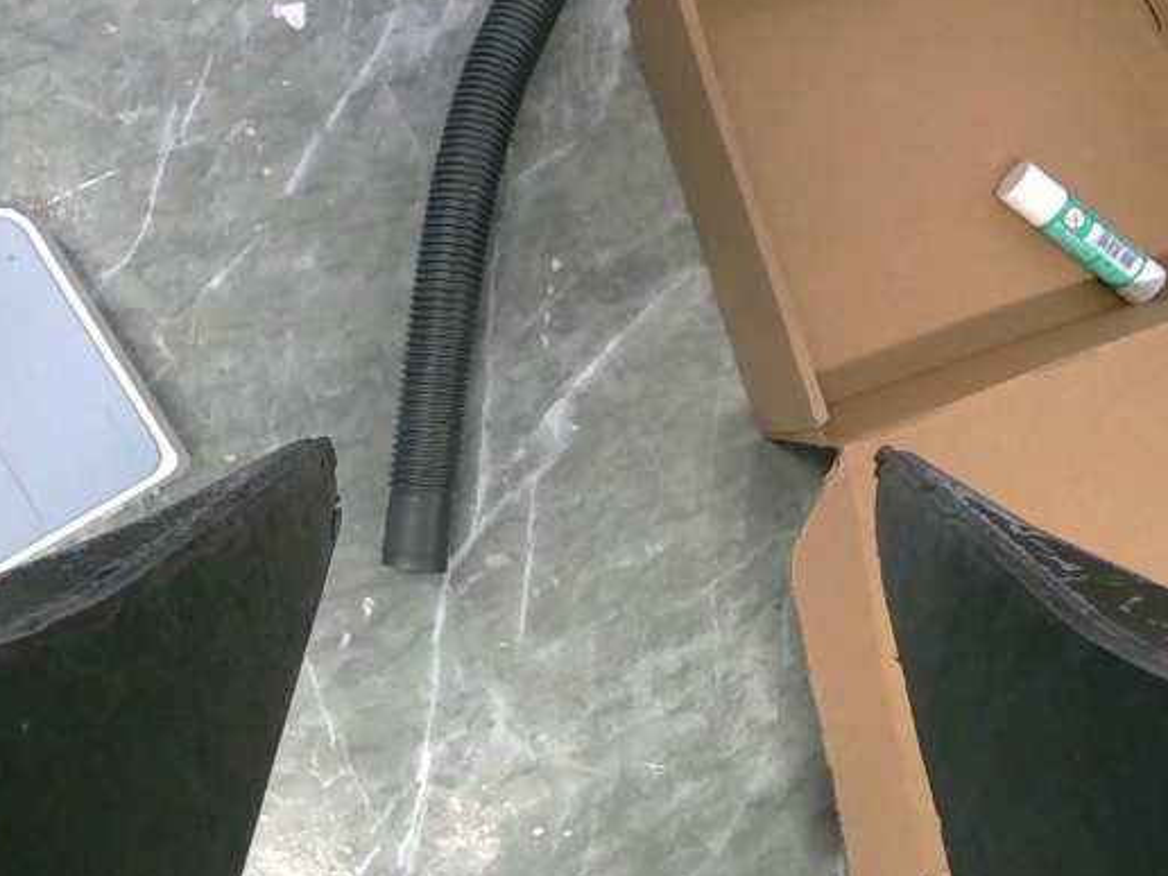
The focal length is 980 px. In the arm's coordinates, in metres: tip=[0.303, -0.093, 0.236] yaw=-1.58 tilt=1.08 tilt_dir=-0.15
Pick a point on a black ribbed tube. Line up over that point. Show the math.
Black ribbed tube: at (422, 501)
Spot straight below the gripper: (473, 497)
Error right in the image ≈ -0.019 m
Error up in the image ≈ -0.002 m
Image right, in the arm's axes = (cos(yaw), sin(yaw)) = (cos(-1.58), sin(-1.58)) = (-0.009, -1.000)
Image up, in the arm's axes = (-sin(yaw), cos(yaw)) = (1.000, -0.009)
Move = error right × image right + error up × image up = -0.019 × (-0.009, -1.000) + (-0.002) × (1.000, -0.009) = (-0.002, 0.019) m
Goal = tip + move = (0.303, -0.093) + (-0.002, 0.019) = (0.301, -0.074) m
Length of the move = √((-0.002)² + 0.019²) = 0.019 m
Lined up to begin with (within 0.02 m)? 0.019 < 0.02, so yes
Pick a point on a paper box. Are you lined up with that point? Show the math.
Paper box: at (922, 28)
Spot straight below the gripper: (473, 497)
Error right in the image ≈ 0.184 m
Error up in the image ≈ 0.207 m
Image right, in the arm's axes = (cos(yaw), sin(yaw)) = (cos(-1.58), sin(-1.58)) = (-0.009, -1.000)
Image up, in the arm's axes = (-sin(yaw), cos(yaw)) = (1.000, -0.009)
Move = error right × image right + error up × image up = 0.184 × (-0.009, -1.000) + 0.207 × (1.000, -0.009) = (0.205, -0.186) m
Goal = tip + move = (0.303, -0.093) + (0.205, -0.186) = (0.508, -0.279) m
Length of the move = √(0.205² + (-0.186)²) = 0.277 m
Lined up (within 0.02 m)? 0.277 ≥ 0.02, so no
